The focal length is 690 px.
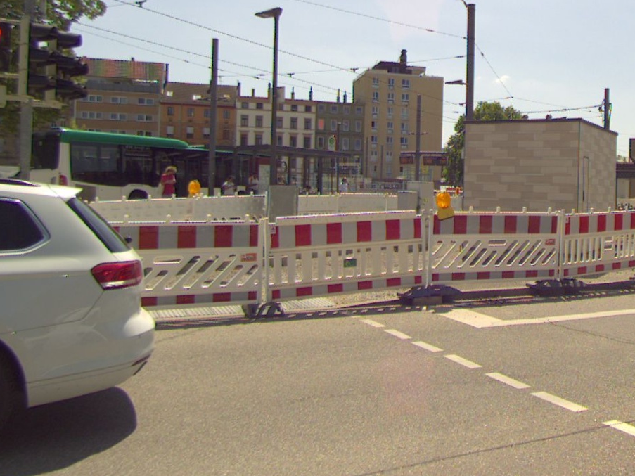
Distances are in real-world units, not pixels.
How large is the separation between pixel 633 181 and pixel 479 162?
28772 millimetres

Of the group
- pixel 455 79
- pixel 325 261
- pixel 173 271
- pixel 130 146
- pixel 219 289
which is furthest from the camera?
pixel 130 146

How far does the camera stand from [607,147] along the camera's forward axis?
16644 mm

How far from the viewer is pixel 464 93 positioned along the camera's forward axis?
21.4m

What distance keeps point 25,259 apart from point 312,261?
9180 mm

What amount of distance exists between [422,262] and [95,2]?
44299 mm

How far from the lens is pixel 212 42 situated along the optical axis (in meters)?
29.3

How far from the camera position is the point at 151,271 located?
4346 millimetres

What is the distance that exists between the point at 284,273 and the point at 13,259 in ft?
26.2

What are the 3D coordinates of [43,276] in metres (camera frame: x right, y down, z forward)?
(-1.43, 0.18, 4.05)

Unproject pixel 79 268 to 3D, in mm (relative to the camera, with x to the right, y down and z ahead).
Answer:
(-1297, 150, 4170)

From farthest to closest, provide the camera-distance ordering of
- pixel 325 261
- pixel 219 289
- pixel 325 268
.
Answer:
1. pixel 325 261
2. pixel 325 268
3. pixel 219 289

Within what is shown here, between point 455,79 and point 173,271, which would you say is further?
point 455,79

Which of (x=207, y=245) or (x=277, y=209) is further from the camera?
(x=277, y=209)

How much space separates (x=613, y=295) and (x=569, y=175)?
562cm

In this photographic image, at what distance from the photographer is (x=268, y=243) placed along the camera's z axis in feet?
28.3

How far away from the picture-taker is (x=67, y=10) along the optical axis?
50.0m

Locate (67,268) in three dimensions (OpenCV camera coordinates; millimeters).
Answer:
(-1345, 148, 4132)

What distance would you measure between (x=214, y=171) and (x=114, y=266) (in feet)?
103

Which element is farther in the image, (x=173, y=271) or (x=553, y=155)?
(x=553, y=155)

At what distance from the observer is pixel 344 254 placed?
14.5 m

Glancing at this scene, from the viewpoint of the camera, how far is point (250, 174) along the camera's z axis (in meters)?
30.4

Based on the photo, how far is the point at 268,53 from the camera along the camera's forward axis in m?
13.7
